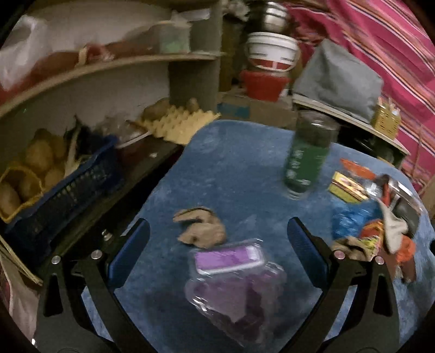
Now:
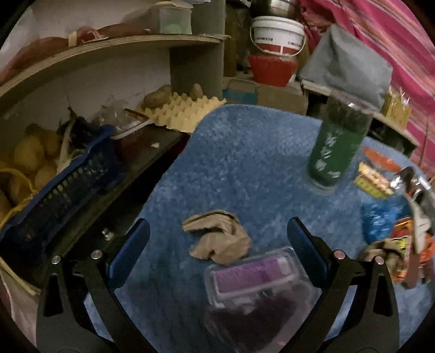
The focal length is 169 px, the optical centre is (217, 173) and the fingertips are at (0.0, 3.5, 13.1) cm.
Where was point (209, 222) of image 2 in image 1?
[193, 215]
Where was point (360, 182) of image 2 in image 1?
[333, 189]
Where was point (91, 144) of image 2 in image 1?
[97, 151]
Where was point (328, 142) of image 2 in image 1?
[295, 154]
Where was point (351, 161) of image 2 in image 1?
[321, 170]
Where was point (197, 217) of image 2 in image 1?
[184, 211]
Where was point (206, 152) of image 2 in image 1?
[196, 162]
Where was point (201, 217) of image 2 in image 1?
[187, 211]
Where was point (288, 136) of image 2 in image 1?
[269, 149]
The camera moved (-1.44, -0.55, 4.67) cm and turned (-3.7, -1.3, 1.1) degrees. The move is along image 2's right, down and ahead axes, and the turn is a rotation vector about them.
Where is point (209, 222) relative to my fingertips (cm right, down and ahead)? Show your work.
In image 1: (193, 215)
Lens distortion: small
Without the rotation = (193, 215) rotated by (3.7, 1.3, -1.1) degrees = (198, 204)
Shift in y = 204 - 222 = -18 px
Pixels from centre = 204 - 173 = 31 px
Depth = (focal length * move down - pixels from centre * move ahead) / shift = (169 * (-0.55) - 31 * 4.67) / (-18) = (-92.95 - 144.77) / (-18) = -237.72 / (-18) = 13.2 cm
Right of the camera: about -0.7 cm
Down from the camera: about 4.0 cm
From the fingertips = (right, down, depth) - fingertips = (-0.7, 4.0, 13.2) - (0.0, 3.5, 13.1) = (-0.7, 0.5, 0.1) cm
If I closed now, would that point be between the fingertips? yes
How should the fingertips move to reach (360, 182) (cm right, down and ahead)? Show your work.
In image 1: (333, 189)
Lens distortion: too large to triangulate
Depth by eye: about 19.8 cm
Right of the camera: about 23.0 cm
Down from the camera: about 1.5 cm
From the fingertips = (right, down, depth) - fingertips = (23.0, 1.5, 19.8) - (0.0, 3.5, 13.1) = (23.0, -2.0, 6.7) cm
If I closed now, would that point be between the fingertips? no
